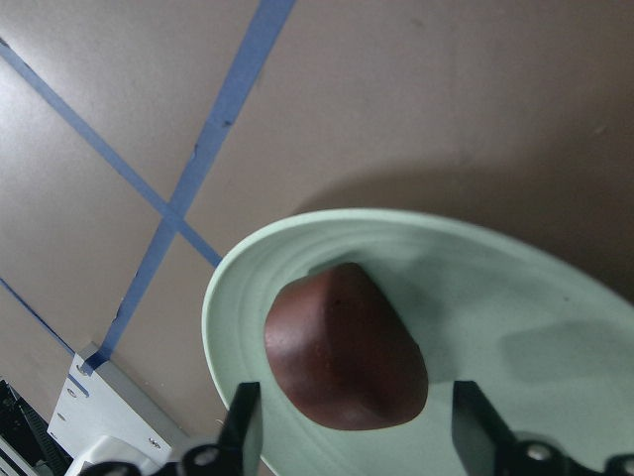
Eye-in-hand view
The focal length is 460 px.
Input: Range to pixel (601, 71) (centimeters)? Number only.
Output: 10.6
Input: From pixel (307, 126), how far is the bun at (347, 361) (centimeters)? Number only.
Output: 7.8
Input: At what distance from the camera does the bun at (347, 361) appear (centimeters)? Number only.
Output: 14.6
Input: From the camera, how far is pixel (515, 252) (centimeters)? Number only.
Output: 11.0
